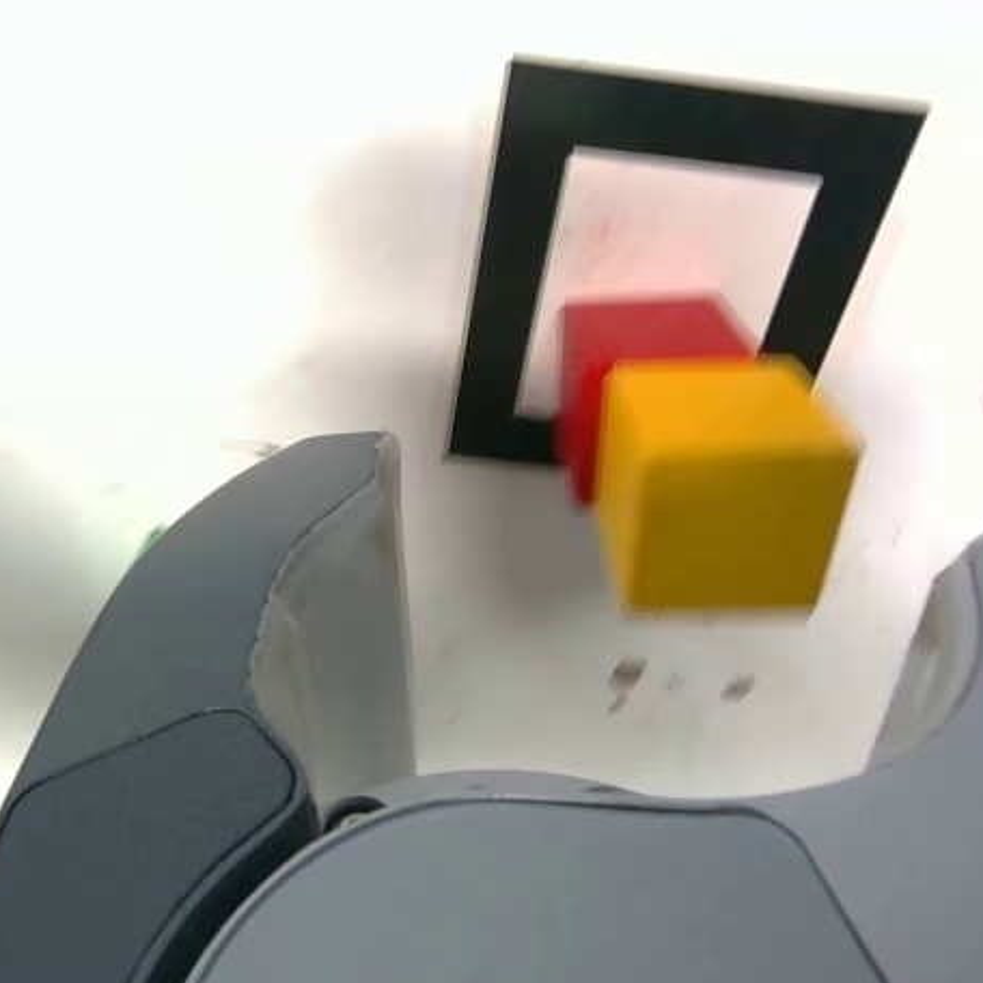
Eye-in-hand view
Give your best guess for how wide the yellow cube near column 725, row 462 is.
From the image, the width of the yellow cube near column 725, row 462 is estimated at 2.0 inches.
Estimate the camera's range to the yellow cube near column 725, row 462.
Seen from the camera, the yellow cube near column 725, row 462 lies at a depth of 6.1 inches.
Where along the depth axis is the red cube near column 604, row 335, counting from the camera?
The red cube near column 604, row 335 appears at a camera distance of 8.0 inches.
